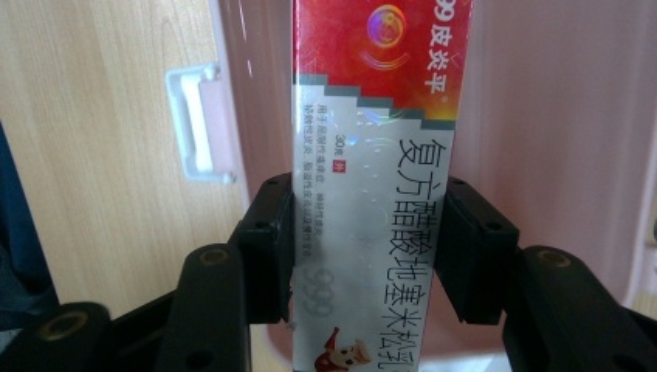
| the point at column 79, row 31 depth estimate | 22 cm |
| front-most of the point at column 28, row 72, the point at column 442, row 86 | the point at column 442, row 86 |
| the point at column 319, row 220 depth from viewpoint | 9 cm |
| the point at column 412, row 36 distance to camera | 8 cm |
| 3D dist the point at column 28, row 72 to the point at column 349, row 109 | 26 cm |
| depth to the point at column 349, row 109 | 8 cm |
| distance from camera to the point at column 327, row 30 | 8 cm |
